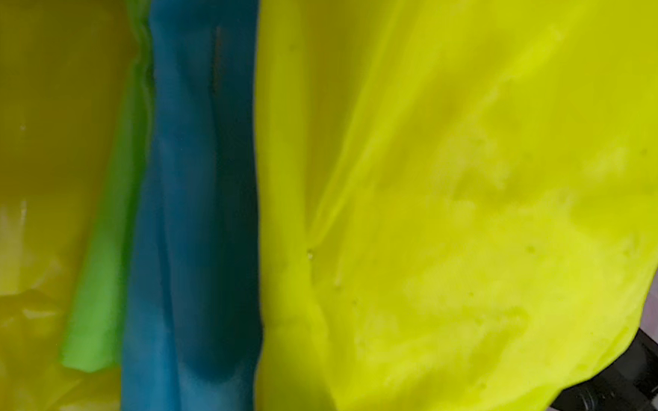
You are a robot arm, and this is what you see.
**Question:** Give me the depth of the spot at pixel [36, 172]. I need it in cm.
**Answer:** 10.7 cm

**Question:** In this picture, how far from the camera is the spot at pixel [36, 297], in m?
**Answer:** 0.115 m

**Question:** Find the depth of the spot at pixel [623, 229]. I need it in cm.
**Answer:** 12.3 cm

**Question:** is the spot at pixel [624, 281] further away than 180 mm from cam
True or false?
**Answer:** False

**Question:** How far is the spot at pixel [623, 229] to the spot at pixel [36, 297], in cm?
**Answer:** 13.8 cm

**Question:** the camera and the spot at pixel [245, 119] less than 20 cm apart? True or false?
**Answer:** True

